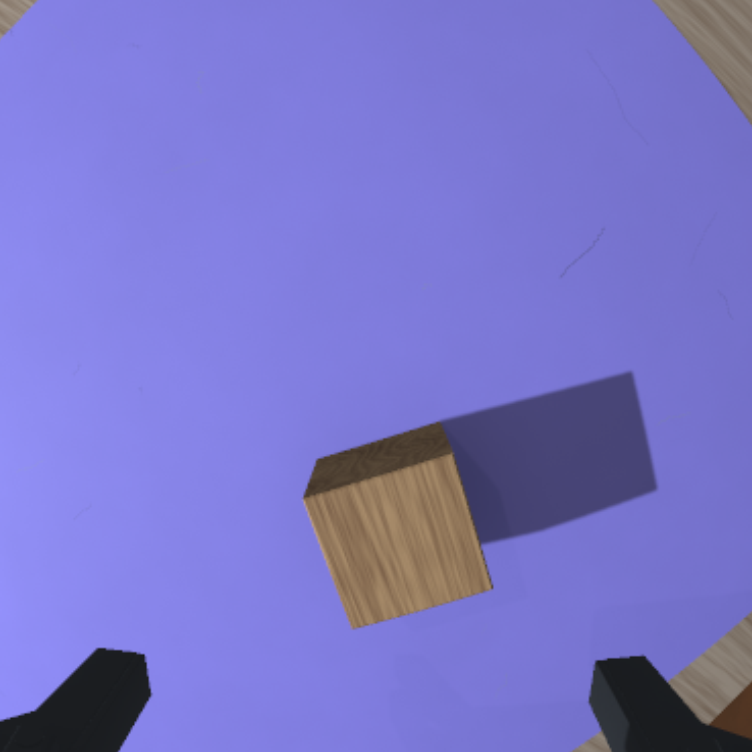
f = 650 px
Input: Along the gripper's forward direction, how far do the fingertips have left to the cube (centimeters)? Tell me briefly.
Output: Around 8.1 centimetres forward.
Input: Is the point at x=718, y=571 or the point at x=170, y=25 nearer my end effector? Tell me briefly.
Output: The closer one is the point at x=718, y=571.
Input: How far must the end effector travel sideways and vertically to aim directly at the cube (centimeters)? Tell me briefly.
Output: About 0.6 centimetres right and 0.3 centimetres up.
